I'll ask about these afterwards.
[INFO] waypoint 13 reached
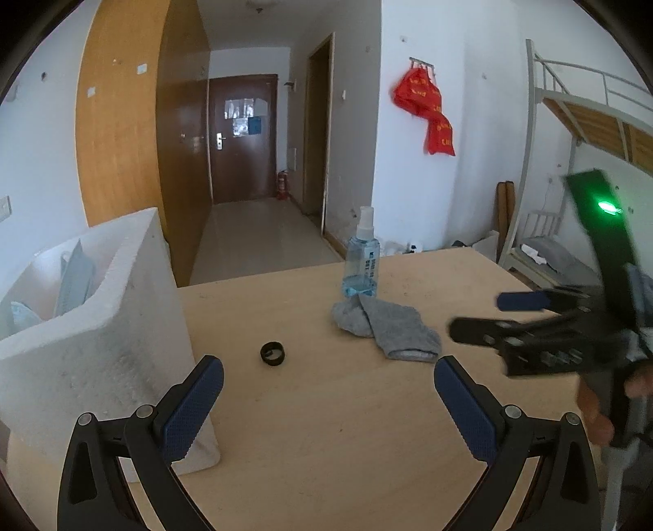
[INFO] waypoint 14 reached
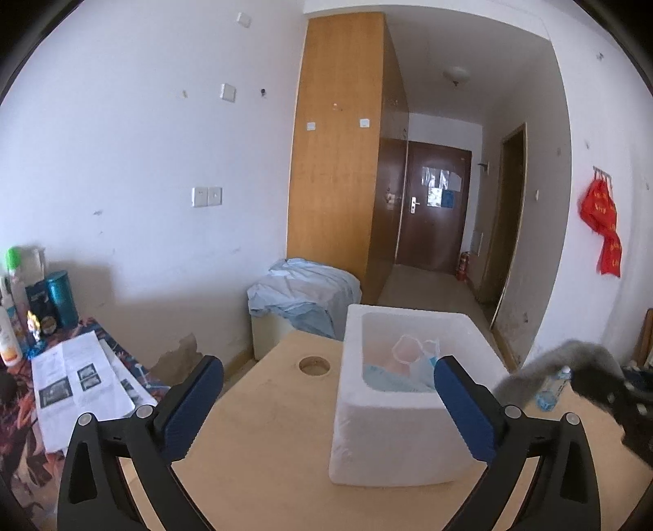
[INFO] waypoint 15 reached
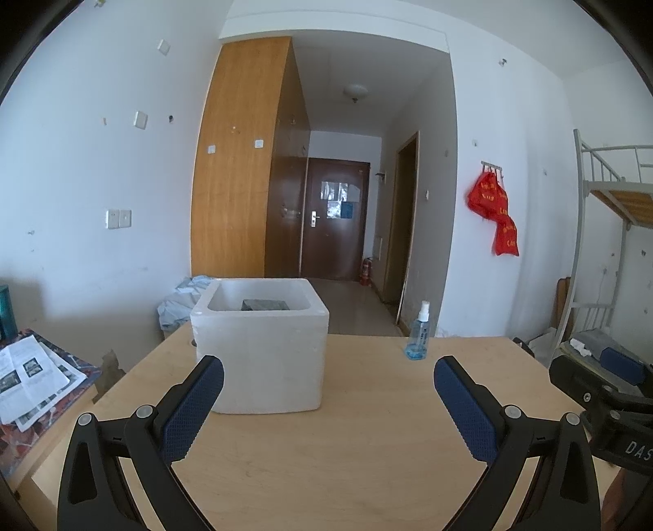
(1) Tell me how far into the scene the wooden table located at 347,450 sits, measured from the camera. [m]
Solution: Around 0.27 m
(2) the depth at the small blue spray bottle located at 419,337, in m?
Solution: Around 0.50 m
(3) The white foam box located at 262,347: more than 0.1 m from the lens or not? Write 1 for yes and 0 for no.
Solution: 1
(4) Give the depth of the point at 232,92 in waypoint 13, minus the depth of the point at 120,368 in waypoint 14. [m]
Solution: 2.29 m
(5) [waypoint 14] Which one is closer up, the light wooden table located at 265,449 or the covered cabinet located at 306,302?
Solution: The light wooden table
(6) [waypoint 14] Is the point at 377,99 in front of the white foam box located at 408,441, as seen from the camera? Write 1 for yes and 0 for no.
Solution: 0
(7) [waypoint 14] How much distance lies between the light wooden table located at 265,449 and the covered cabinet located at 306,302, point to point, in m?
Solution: Around 1.00 m
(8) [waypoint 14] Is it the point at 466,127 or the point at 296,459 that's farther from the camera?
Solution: The point at 466,127
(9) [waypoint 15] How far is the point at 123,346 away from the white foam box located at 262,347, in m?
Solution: Around 1.19 m
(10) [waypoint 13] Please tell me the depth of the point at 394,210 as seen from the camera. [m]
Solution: Around 1.59 m
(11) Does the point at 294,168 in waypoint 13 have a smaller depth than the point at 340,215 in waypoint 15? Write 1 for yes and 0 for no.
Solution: 1
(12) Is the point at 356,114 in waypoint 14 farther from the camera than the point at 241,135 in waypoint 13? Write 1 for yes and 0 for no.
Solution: 0
